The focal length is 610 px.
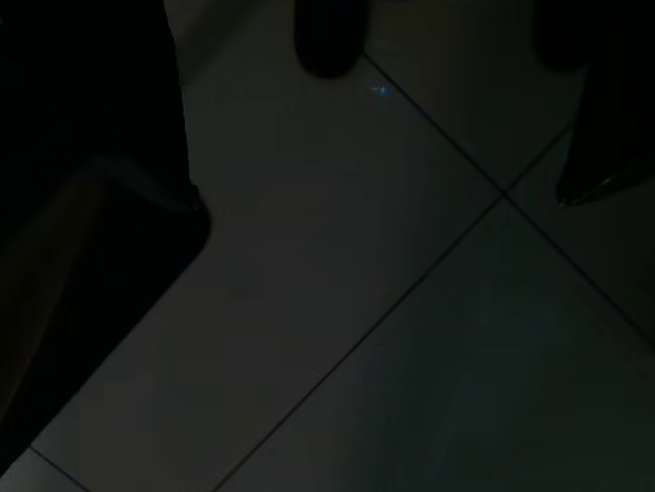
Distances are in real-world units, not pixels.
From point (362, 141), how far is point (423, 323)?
21.1cm

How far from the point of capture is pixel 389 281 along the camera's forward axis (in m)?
0.668

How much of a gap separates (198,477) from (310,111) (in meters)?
0.450

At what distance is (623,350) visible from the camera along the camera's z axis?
685 mm

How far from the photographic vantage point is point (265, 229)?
65.2cm

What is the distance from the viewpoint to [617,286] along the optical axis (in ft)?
2.194

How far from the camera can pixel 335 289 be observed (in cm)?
67.0

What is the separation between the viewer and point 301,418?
2.324 ft

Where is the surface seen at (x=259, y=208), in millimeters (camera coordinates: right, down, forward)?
(-72, -38, 647)

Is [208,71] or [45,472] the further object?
[45,472]

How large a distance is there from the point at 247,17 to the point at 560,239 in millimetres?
398

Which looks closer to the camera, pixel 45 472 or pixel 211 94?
pixel 211 94

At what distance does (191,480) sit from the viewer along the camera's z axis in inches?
28.59

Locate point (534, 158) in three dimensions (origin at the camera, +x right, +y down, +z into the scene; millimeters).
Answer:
(216, -91, 639)

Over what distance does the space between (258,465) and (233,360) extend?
140 millimetres

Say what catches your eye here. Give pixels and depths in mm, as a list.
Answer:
- tiled floor (342, 398): 701 mm

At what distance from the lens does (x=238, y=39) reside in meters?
0.607
